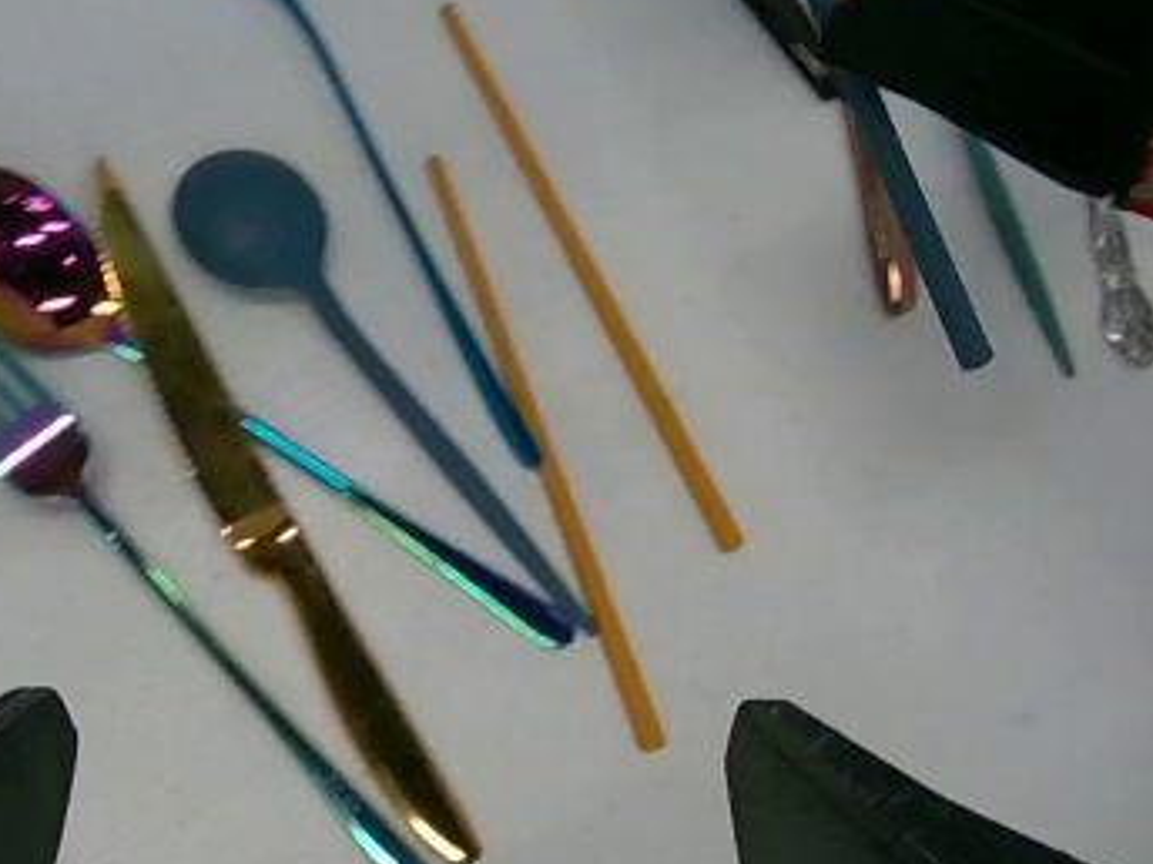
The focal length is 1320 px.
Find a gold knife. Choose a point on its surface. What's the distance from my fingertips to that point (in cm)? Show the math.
Where the fingertips would meet: pixel (397, 723), depth ≈ 14.9 cm
Gold knife: pixel (276, 554), depth ≈ 35.5 cm
Ahead = object depth − fingertip depth = 35.5 − 14.9 = 20.6 cm
Right of the fingertips ≈ -4.0 cm
Down from the fingertips ≈ -2.2 cm
Straight-line distance = √(ahead² + right² + down²) = √(20.6² + (-4.0)² + (-2.2)²) = 21.1 cm
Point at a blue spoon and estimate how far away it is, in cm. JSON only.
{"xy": [266, 226], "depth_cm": 35.8}
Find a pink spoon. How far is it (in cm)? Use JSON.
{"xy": [8, 252], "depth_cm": 32.1}
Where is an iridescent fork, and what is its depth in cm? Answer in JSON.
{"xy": [58, 470], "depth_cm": 32.8}
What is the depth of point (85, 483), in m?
0.343
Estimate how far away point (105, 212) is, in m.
0.350
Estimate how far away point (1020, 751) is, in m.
0.435
